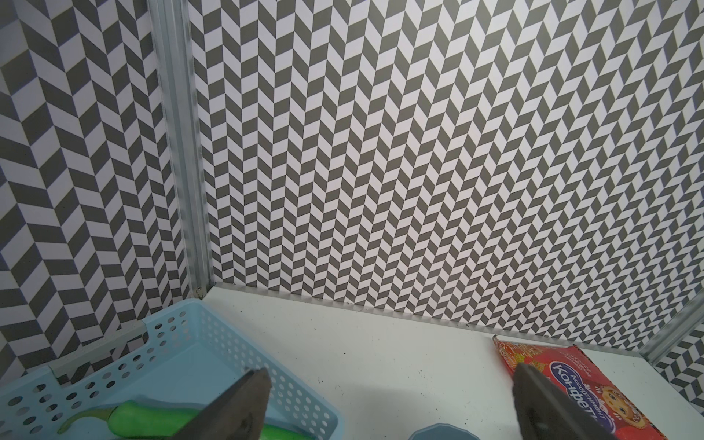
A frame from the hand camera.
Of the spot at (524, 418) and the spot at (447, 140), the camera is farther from the spot at (447, 140).
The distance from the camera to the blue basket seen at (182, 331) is 15.2 inches.
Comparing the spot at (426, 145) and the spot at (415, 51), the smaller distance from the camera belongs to the spot at (415, 51).
